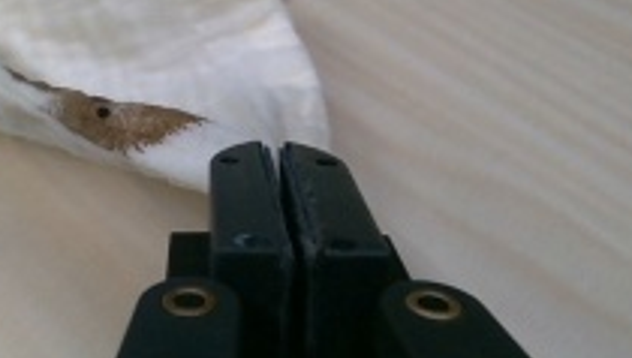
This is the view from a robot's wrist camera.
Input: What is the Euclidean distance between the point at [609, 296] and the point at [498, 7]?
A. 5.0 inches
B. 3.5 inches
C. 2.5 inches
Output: B.
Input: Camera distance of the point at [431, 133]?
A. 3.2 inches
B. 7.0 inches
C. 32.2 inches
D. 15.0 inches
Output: B.
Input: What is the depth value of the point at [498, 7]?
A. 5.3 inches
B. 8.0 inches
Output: B.
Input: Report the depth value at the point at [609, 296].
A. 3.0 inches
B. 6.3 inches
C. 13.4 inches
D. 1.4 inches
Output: B.
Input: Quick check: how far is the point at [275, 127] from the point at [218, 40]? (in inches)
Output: 1.0 inches
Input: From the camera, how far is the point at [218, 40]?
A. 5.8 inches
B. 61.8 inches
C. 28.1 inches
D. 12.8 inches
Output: A.
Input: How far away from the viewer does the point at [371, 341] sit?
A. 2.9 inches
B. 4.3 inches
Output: A.
